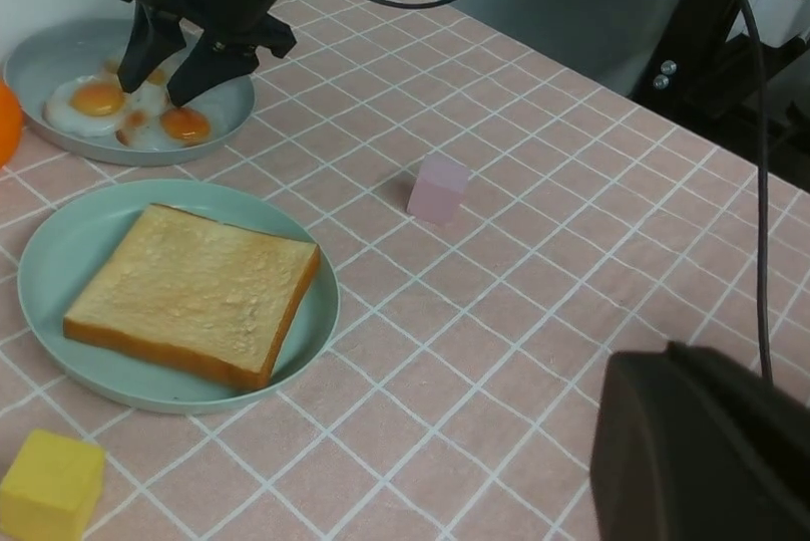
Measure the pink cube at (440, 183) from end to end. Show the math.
Physical size: about 5.1 cm
Edges: (428, 222), (449, 159)
Size in pixels = sqrt((449 - 428)^2 + (222 - 159)^2) = 66 px
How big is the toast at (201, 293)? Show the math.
Physical size: about 11.7 cm
Edges: (104, 264), (291, 320)
Size in pixels = sqrt((291 - 104)^2 + (320 - 264)^2) = 195 px
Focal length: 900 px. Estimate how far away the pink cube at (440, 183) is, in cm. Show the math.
Depth = focal length * physical size / size in pixels = 900 * 5.1 / 66 = 69.5 cm
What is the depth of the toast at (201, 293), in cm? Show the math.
Depth = focal length * physical size / size in pixels = 900 * 11.7 / 195 = 54.0 cm
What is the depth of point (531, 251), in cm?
69.6
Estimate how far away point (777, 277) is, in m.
0.723
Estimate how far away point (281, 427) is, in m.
0.516
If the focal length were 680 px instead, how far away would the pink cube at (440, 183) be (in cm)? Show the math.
Depth = focal length * physical size / size in pixels = 680 * 5.1 / 66 = 52.5 cm
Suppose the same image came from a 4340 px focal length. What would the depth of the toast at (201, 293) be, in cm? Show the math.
Depth = focal length * physical size / size in pixels = 4340 * 11.7 / 195 = 260.4 cm
